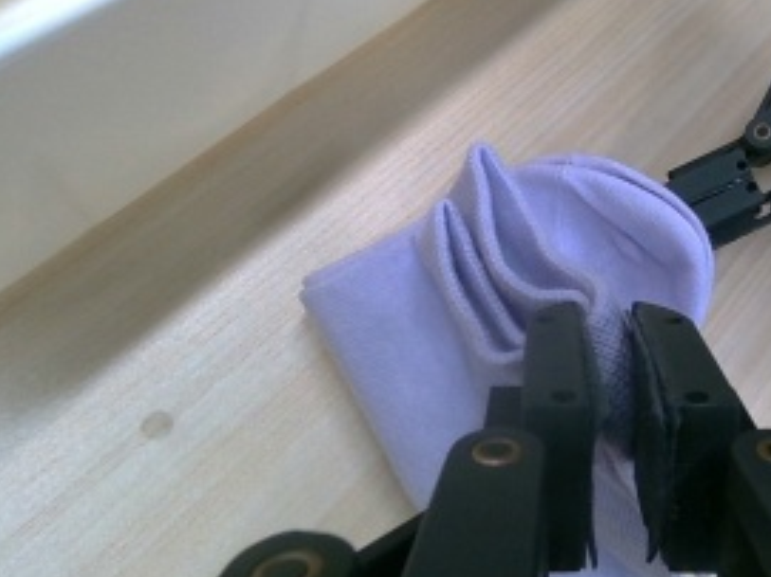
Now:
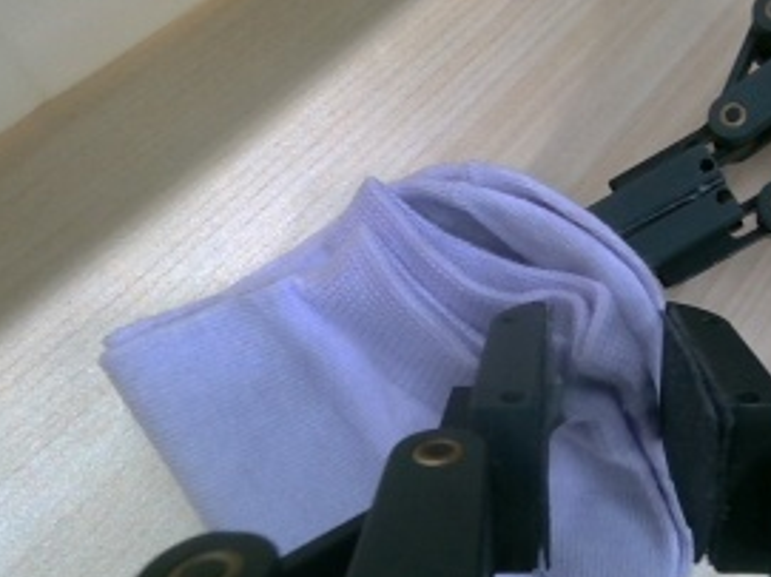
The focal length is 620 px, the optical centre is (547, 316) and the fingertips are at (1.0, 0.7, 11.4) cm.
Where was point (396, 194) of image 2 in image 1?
[510, 175]
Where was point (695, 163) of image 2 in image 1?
[733, 163]
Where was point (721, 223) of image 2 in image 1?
[749, 205]
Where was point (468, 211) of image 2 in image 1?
[572, 186]
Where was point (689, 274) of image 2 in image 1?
[726, 241]
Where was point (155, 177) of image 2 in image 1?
[349, 149]
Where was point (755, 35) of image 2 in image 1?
out of view
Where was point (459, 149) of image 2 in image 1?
[556, 145]
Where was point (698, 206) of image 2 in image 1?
[733, 192]
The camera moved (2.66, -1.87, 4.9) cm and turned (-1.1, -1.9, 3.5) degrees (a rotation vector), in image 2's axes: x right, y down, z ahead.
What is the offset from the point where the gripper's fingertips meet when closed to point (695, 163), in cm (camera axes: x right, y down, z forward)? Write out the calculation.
Same point in image 1: (733, 163)
Lens distortion: small
Corrected for the turn = (733, 163) rotated by (1.1, 1.9, -3.5) degrees = (746, 137)
Disparity in x = 746 − 695 = 51 px
Pixels from centre = 746 − 547 = 199 px
Depth = (focal length × move right − pixels from centre × move ahead) ÷ disparity = (620 × 2.66 − 199 × 4.9) ÷ 51 = (1649.2 − 975.1) ÷ 51 = 674.1 ÷ 51 = 13.2 cm
Right of the camera = (x − centre x) × depth ÷ focal length = (695 − 547) × 13.2 ÷ 620 = 3.2 cm
Down from the camera = (y − centre y) × depth ÷ focal length = (163 − 316) × 13.2 ÷ 620 = -3.3 cm
Offset = (right, down, depth) − fingertips = (3.2, -3.3, 13.2) − (1.0, 0.7, 11.4) = (2.2, -4.0, 1.8) cm
If I closed now, would that point be between the fingertips? no
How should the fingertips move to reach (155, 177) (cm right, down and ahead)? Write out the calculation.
Same point in image 1: (349, 149)
Lens distortion: small
Corrected for the turn = (349, 149) rotated by (1.1, 1.9, -3.5) degrees = (360, 150)
Disparity in x = 360 − 155 = 205 px
Pixels from centre = 360 − 547 = -187 px
Depth = (focal length × move right − pixels from centre × move ahead) ÷ disparity = (620 × 2.66 − (-187) × 4.9) ÷ 205 = (1649.2 − (-916.3)) ÷ 205 = 2565.5 ÷ 205 = 12.5 cm
Right of the camera = (x − centre x) × depth ÷ focal length = (155 − 547) × 12.5 ÷ 620 = -7.9 cm
Down from the camera = (y − centre y) × depth ÷ focal length = (177 − 316) × 12.5 ÷ 620 = -2.8 cm
Offset = (right, down, depth) − fingertips = (-7.9, -2.8, 12.5) − (1.0, 0.7, 11.4) = (-8.9, -3.5, 1.1) cm
If I closed now, would that point be between the fingertips? no
